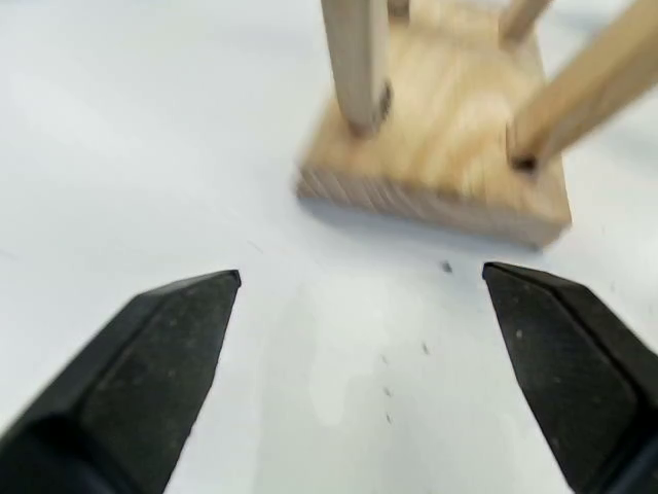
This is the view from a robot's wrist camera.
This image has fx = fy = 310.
measured depth of the spot at pixel (356, 358):
13 cm
the spot at pixel (445, 145) to the spot at pixel (356, 358) dist:
11 cm
lens-to-spot at pixel (329, 318) distance:
14 cm
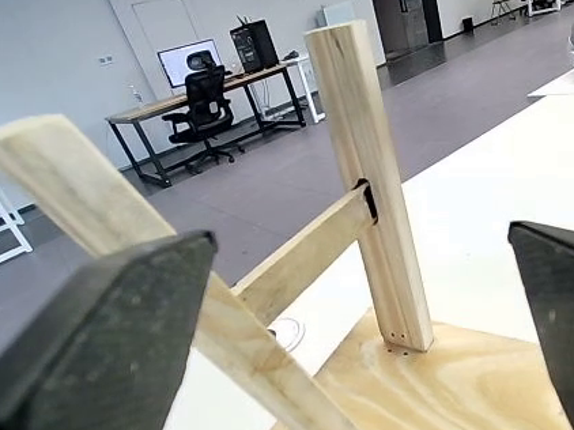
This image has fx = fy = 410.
measured depth of the spot at pixel (143, 236):
13 cm
the spot at pixel (199, 246) to the spot at pixel (396, 361) dist:
22 cm
lens-to-spot at pixel (157, 285) distance:
8 cm
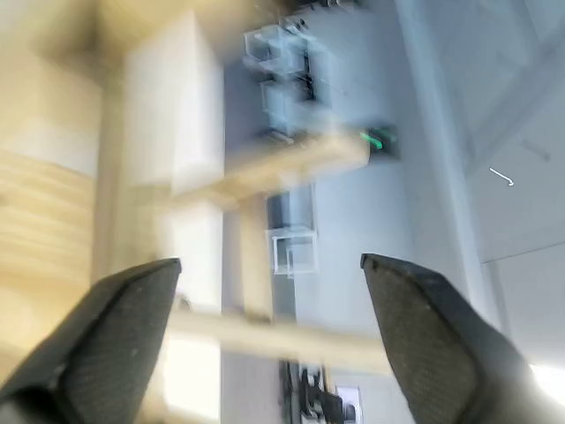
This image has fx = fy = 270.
measured depth of the spot at pixel (493, 364):
5 cm
lens-to-spot at pixel (117, 339) distance:
6 cm
